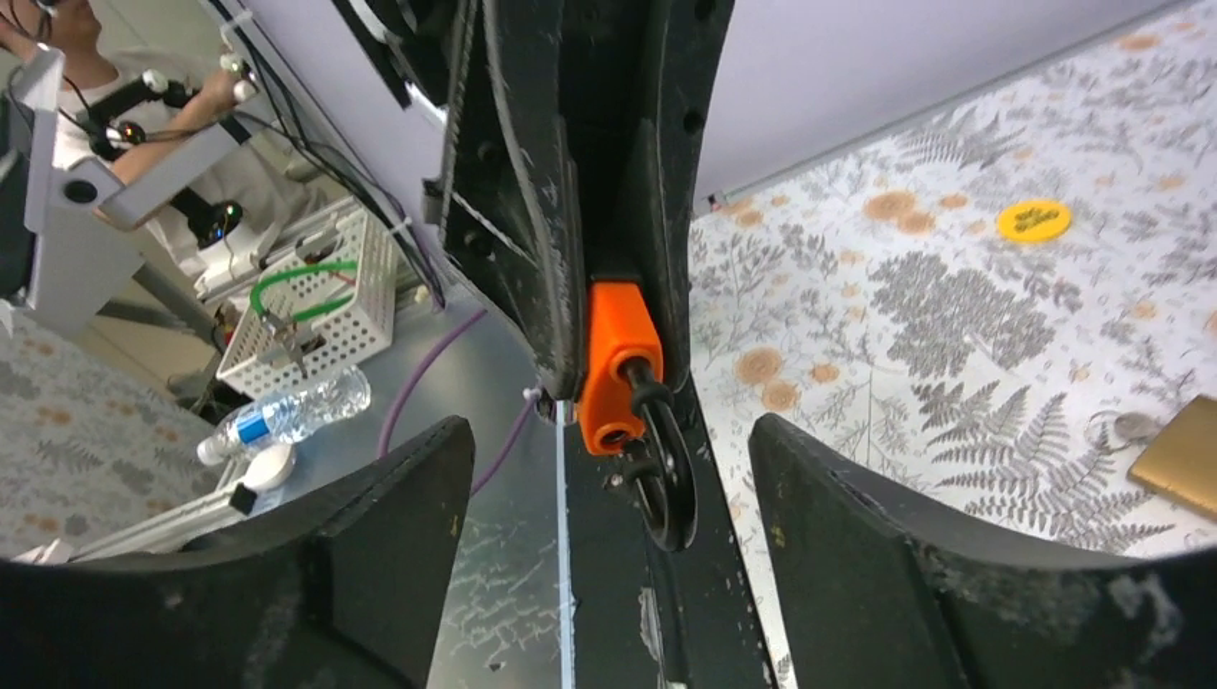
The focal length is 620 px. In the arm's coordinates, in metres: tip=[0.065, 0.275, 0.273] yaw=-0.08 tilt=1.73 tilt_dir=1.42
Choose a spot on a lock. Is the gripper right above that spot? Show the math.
Lock: pixel (617, 358)
Spot straight below the gripper: (628, 452)
Error right in the image ≈ 0.006 m
Error up in the image ≈ 0.012 m
Image right, in the arm's axes = (cos(yaw), sin(yaw)) = (cos(-0.08), sin(-0.08)) = (0.997, -0.080)
Image up, in the arm's axes = (-sin(yaw), cos(yaw)) = (0.080, 0.997)
Move = error right * image right + error up * image up = 0.006 * (0.997, -0.080) + 0.012 * (0.080, 0.997) = (0.007, 0.011) m
Goal = tip + move = (0.065, 0.275) + (0.007, 0.011) = (0.072, 0.286) m
Distance to move = sqrt(0.007^2 + 0.011^2) = 0.013 m
Lined up (within 0.02 m)? 0.013 < 0.02, so yes
